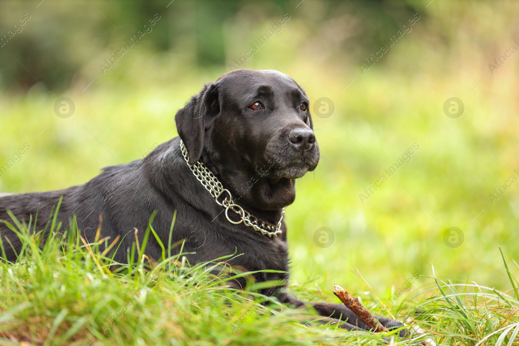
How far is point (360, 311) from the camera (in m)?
2.33
